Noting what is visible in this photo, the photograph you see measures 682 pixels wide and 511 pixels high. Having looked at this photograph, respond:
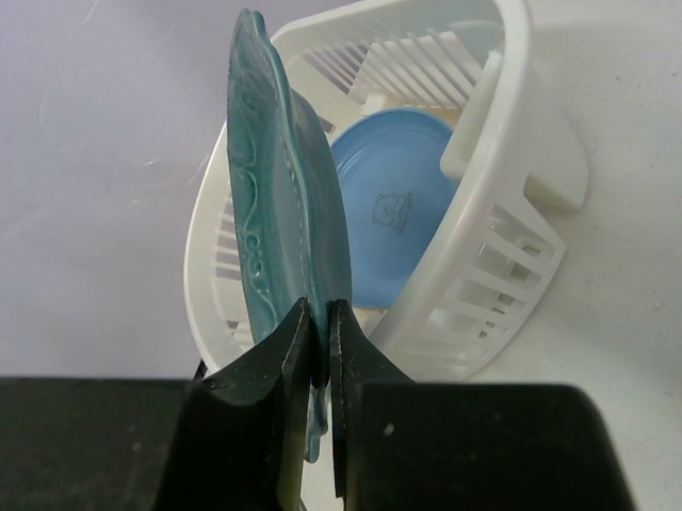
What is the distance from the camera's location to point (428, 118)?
15.06 inches

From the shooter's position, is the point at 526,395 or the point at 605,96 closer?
the point at 526,395

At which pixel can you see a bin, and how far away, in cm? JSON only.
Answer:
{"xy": [503, 213], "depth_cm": 23.3}

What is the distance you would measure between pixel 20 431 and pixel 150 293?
0.674 meters

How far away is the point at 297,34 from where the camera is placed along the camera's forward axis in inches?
16.68

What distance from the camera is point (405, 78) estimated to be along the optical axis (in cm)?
39.2

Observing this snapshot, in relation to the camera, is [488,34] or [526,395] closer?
[526,395]

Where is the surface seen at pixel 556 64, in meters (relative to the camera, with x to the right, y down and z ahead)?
(0.191, -0.175, 0.366)

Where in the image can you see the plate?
[282, 203]

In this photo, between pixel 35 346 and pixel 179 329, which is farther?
pixel 179 329

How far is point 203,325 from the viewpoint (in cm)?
41.0

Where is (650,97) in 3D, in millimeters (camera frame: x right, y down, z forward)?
(224, -119, 298)

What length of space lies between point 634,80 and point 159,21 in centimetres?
51.8

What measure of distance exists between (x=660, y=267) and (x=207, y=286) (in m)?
0.409

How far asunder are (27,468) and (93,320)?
2.264 ft

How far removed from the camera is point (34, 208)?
52.9cm

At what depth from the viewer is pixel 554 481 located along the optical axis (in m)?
0.029

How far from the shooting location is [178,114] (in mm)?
567

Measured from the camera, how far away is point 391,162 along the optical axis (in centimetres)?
43.1
